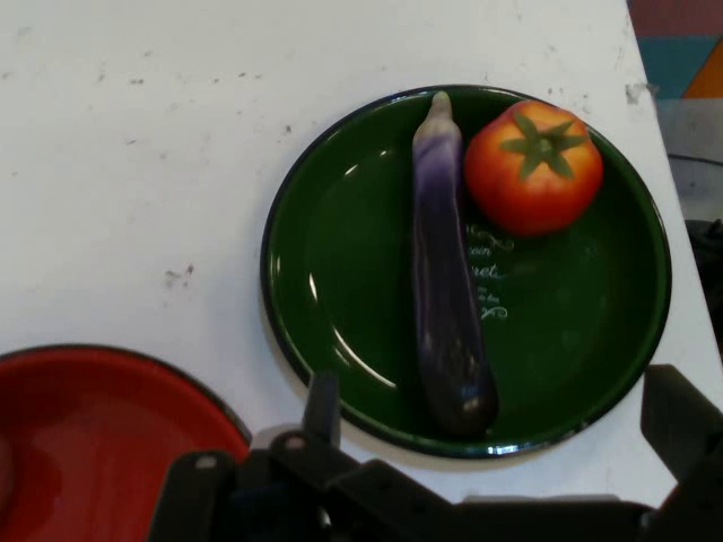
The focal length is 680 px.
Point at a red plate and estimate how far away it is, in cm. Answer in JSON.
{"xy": [102, 442], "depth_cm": 37.3}
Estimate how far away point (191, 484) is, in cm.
11.4
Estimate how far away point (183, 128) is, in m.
0.460
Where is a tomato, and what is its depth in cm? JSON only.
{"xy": [532, 168], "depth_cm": 36.7}
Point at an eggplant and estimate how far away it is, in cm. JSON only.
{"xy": [446, 282], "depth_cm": 36.8}
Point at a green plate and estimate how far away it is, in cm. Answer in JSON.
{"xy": [339, 247], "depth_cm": 41.6}
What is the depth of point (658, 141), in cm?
44.1
